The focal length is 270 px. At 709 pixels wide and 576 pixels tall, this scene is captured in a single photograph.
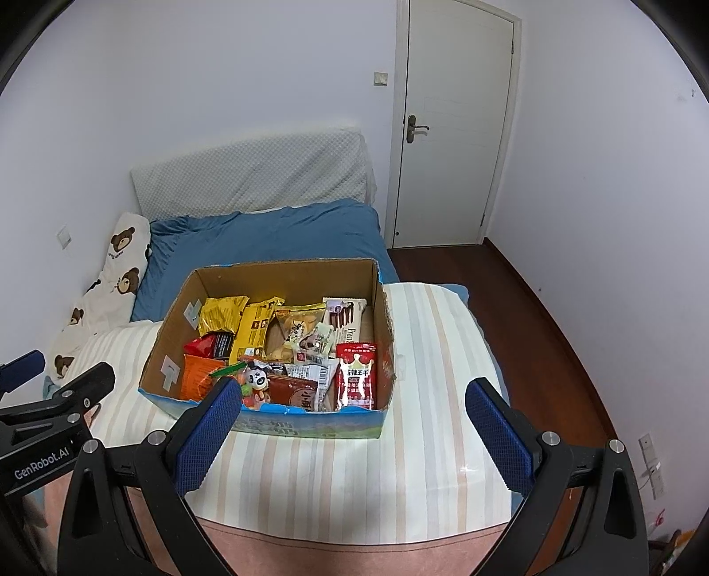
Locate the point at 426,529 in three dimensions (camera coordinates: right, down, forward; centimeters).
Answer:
(9.2, 29.7, 25.1)

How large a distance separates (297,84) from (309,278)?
4.694ft

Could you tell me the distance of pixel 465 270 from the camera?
72.17 inches

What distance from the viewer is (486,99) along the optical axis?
4.215 ft

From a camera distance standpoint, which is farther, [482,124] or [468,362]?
[482,124]

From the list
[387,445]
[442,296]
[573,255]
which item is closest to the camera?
[387,445]

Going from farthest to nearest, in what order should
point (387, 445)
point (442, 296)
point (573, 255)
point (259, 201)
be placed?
point (259, 201) > point (573, 255) > point (442, 296) > point (387, 445)

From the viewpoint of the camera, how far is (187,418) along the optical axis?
0.073 m

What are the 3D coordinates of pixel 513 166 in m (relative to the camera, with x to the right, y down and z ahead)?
(1.101, -0.931, 1.501)

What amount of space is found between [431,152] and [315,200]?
84.0 centimetres

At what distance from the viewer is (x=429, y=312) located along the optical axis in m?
0.512

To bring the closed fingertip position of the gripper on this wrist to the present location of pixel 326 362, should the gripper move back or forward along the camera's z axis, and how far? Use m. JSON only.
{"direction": "forward", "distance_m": 0.260}

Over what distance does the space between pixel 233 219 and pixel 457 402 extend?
1672 mm

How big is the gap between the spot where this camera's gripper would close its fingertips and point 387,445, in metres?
0.273

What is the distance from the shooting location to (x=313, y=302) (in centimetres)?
50.7

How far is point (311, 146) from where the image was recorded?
146.0 cm

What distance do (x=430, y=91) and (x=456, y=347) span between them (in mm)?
1625

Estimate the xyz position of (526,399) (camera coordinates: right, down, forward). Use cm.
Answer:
(88.3, 51.5, 113.6)

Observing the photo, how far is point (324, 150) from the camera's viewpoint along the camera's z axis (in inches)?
58.79

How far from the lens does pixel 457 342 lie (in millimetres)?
455

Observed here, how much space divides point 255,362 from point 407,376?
240 mm

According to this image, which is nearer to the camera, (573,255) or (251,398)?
(251,398)

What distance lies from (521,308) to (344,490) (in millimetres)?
1701

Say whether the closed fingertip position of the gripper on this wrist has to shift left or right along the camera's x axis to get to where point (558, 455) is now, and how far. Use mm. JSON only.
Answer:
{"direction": "right", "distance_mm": 60}

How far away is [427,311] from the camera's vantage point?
0.512m

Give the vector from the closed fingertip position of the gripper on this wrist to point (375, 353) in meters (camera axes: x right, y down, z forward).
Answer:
(0.030, 0.048, 0.296)
